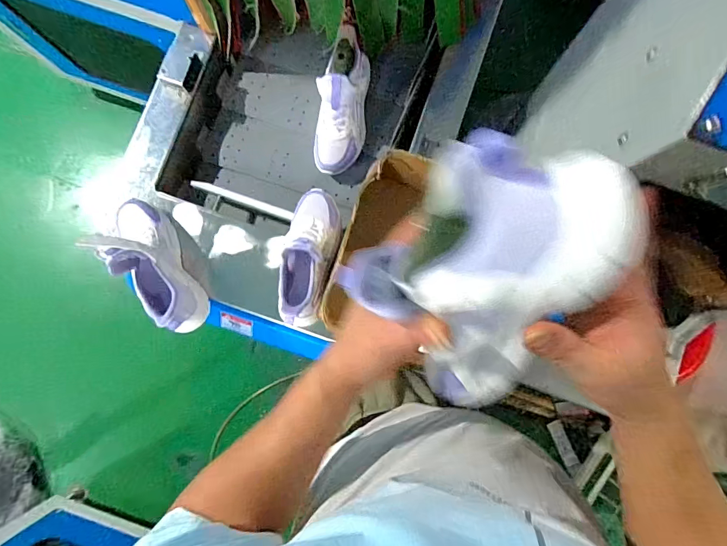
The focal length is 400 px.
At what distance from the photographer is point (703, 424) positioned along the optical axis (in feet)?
3.57

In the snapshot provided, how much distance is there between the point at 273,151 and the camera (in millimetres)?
845

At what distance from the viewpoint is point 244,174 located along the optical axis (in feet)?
2.77

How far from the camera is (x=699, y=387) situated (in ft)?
3.62

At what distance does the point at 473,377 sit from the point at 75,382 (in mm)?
1862

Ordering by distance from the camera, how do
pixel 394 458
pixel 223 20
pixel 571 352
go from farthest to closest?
1. pixel 223 20
2. pixel 394 458
3. pixel 571 352

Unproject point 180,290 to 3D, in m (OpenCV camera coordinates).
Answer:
(-0.312, 0.031, 0.681)

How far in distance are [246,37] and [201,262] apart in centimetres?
45.5

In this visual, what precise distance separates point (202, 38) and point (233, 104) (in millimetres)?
130

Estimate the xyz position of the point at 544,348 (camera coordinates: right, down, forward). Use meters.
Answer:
(0.125, 0.052, 0.273)

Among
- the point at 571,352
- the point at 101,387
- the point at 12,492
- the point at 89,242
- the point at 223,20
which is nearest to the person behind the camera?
the point at 571,352

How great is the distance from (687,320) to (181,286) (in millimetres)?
861

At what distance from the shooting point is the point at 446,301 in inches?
11.21

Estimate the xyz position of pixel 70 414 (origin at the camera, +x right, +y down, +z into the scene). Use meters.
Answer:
(-1.160, 0.561, 1.575)

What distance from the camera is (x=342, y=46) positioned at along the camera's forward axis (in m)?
0.72

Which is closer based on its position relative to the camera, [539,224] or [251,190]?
[539,224]

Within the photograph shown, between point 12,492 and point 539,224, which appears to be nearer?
point 539,224

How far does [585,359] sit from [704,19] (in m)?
0.40

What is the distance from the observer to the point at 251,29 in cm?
78.1

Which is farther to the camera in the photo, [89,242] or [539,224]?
[89,242]

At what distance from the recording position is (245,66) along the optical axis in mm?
823

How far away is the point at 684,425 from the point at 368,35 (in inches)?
30.78

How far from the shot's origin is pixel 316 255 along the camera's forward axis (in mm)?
633
